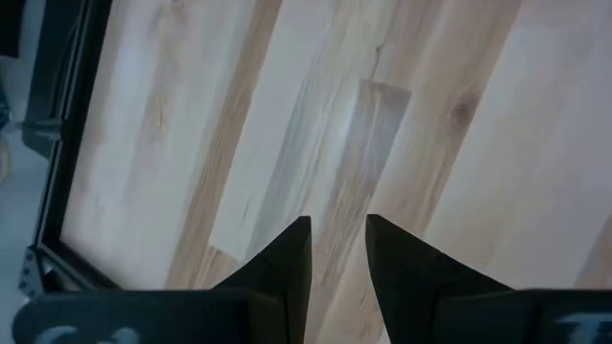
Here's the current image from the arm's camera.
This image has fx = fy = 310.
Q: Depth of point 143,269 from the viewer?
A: The camera is 33.7 centimetres from point 143,269.
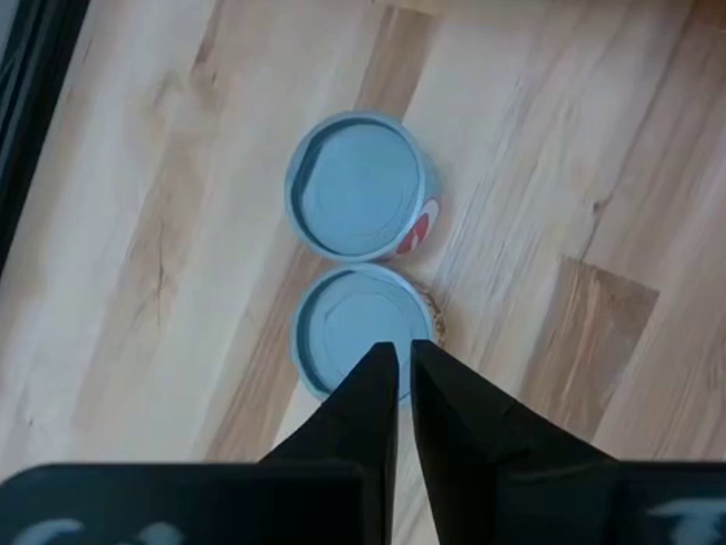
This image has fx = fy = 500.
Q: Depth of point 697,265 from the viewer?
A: The camera is 20.0 centimetres from point 697,265.
